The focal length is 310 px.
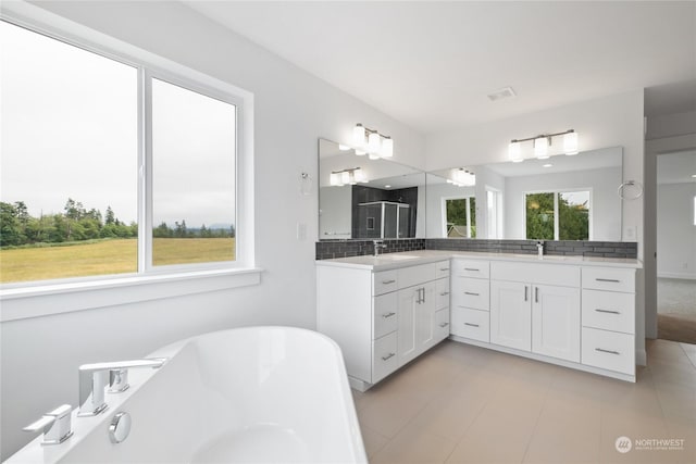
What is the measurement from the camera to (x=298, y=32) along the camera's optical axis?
1.99 meters

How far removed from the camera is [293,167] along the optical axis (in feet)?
7.79

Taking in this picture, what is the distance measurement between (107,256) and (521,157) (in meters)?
3.66

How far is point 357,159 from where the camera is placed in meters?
2.98

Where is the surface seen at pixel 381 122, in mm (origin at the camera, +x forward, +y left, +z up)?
(3322, -353, 1169)

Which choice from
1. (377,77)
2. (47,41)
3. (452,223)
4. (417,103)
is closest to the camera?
(47,41)

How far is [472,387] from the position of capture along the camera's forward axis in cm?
230

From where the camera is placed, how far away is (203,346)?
160 cm

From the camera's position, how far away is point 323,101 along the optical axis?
264 centimetres

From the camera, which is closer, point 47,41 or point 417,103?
point 47,41

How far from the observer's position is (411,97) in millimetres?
2947

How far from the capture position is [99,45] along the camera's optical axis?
5.08 ft

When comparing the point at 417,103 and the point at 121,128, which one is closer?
the point at 121,128

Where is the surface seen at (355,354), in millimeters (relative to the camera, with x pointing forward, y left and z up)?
(2295, -52, -904)

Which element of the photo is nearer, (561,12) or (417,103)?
(561,12)

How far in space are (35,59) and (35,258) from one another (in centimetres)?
89

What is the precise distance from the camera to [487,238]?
361cm

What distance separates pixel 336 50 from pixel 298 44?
26cm

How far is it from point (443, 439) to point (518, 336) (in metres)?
1.52

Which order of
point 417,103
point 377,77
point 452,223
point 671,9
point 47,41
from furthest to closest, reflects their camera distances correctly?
point 452,223 → point 417,103 → point 377,77 → point 671,9 → point 47,41

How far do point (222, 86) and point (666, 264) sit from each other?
994cm

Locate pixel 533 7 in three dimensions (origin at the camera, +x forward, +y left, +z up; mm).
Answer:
(1748, -1039, 1261)

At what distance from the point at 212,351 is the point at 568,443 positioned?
1.96 meters
